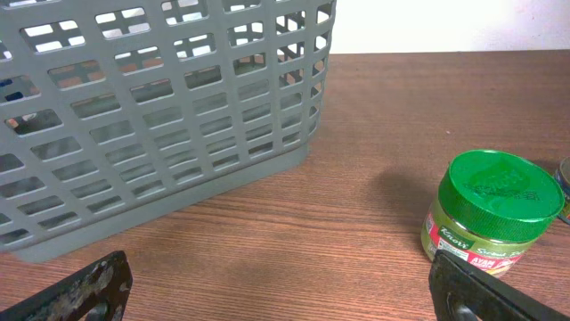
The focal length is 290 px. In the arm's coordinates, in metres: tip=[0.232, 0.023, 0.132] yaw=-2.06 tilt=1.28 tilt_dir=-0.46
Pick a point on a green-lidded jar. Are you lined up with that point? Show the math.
Green-lidded jar: at (494, 209)
Going straight down, the gripper lands: below the picture
Gap right in the picture ≈ 0.128 m
Gap up in the picture ≈ 0.067 m
Picture right, in the arm's axes = (cos(yaw), sin(yaw)) = (cos(-2.06), sin(-2.06)) = (-0.470, -0.883)
Picture up, in the arm's axes = (-sin(yaw), cos(yaw)) = (0.883, -0.470)
Move = gap right * picture right + gap up * picture up = 0.128 * (-0.470, -0.883) + 0.067 * (0.883, -0.470) = (-0.001, -0.145) m
New position = tip + move = (0.232, 0.023) + (-0.001, -0.145) = (0.231, -0.122) m
Distance to move = sqrt((-0.001)^2 + (-0.145)^2) = 0.145 m
Lined up (within 0.02 m)? 0.145 >= 0.02, so no
